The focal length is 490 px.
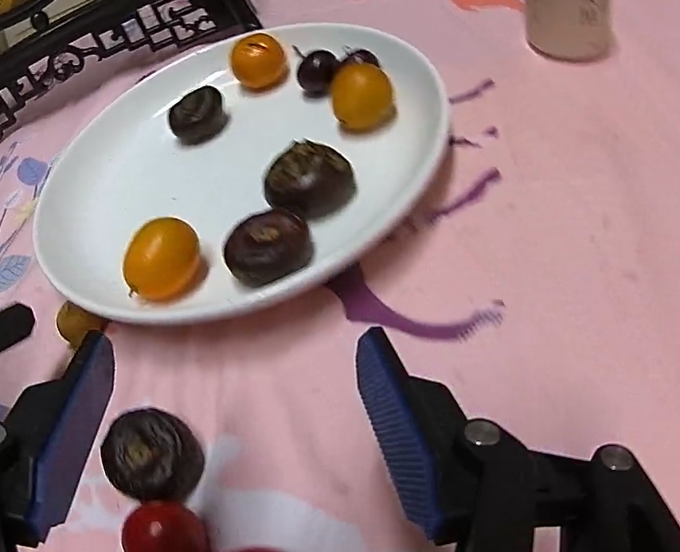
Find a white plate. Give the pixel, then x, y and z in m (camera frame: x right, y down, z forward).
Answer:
(101, 188), at (-0.159, -0.057, 0.297)

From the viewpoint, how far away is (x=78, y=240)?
260 mm

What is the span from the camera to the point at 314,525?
0.523 feet

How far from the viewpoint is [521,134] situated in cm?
25.0

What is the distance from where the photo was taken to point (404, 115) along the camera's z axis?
268 millimetres

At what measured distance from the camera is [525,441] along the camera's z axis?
16.1 centimetres

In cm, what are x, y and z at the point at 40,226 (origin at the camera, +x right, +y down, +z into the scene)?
(-17.5, -2.6, 24.8)

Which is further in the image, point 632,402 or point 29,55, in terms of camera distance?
point 29,55

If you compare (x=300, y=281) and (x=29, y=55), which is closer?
(x=300, y=281)

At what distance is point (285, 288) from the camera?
184mm

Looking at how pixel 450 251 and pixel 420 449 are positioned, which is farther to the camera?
pixel 450 251

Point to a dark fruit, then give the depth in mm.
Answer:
(152, 452), 169 mm

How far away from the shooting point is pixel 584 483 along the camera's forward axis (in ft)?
0.259

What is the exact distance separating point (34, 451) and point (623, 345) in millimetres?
192

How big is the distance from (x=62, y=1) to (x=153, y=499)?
1.333 metres

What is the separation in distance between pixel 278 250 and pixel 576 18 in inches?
9.35

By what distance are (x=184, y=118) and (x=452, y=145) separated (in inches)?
6.75

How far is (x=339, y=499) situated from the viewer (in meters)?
0.164

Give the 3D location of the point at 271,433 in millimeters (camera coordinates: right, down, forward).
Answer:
(-25, 62, 185)
